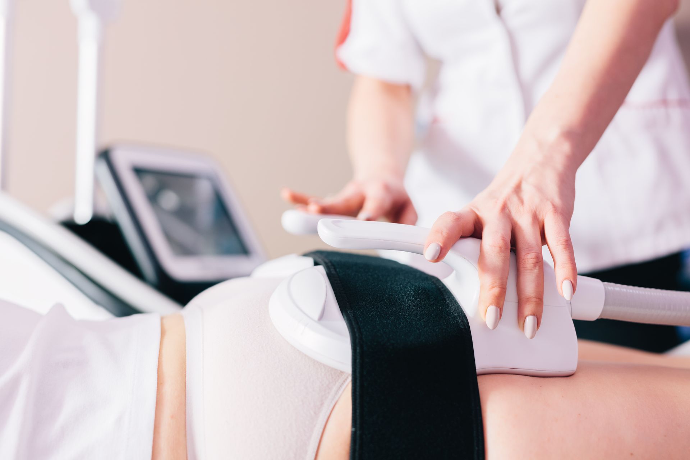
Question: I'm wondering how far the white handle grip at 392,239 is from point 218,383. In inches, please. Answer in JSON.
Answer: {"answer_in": 7.8}

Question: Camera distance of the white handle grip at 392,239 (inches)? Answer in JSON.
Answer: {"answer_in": 28.3}

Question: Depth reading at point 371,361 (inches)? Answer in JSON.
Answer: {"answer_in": 26.7}

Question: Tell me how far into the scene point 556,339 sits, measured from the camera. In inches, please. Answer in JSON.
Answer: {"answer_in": 29.1}

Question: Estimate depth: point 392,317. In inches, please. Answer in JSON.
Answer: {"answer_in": 28.1}

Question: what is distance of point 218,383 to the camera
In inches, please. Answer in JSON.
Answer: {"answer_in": 27.3}

